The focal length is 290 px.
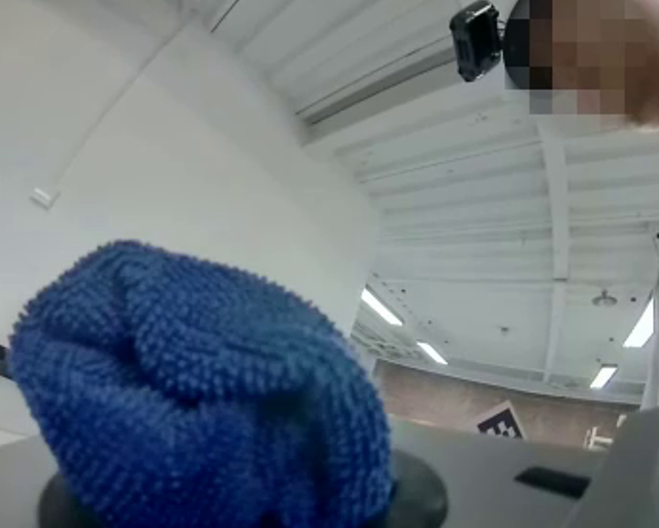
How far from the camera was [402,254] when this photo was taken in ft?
9.67

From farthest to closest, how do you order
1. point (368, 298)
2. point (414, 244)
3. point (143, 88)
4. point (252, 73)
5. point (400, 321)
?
point (400, 321) → point (368, 298) → point (414, 244) → point (252, 73) → point (143, 88)

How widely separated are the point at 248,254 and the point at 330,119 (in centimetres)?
99.6

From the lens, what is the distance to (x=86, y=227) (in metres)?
0.81

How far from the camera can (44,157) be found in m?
0.67

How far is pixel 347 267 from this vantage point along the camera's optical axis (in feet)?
6.62

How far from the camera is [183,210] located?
3.696ft

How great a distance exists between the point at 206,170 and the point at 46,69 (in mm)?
851

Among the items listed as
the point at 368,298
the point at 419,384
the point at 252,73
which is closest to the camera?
the point at 252,73

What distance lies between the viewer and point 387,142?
177.8 cm

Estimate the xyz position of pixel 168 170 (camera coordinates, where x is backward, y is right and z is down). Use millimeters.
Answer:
(-1071, -676, -417)

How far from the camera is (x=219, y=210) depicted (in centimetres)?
127.2

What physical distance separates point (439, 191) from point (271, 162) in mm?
1198

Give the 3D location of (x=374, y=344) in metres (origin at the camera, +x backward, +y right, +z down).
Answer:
(-5.413, 0.854, 1.459)

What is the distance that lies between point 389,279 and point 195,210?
2729mm

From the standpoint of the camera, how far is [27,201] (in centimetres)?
63.3

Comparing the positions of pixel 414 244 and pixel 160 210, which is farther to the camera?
pixel 414 244

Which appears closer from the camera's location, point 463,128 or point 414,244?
point 463,128

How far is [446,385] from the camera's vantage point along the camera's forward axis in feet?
16.95

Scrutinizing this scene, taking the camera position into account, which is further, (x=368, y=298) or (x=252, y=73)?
(x=368, y=298)

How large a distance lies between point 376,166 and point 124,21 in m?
1.74

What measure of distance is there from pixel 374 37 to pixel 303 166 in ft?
2.66

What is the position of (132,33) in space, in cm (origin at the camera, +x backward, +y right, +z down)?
(-90.2, -83.3, -111.8)
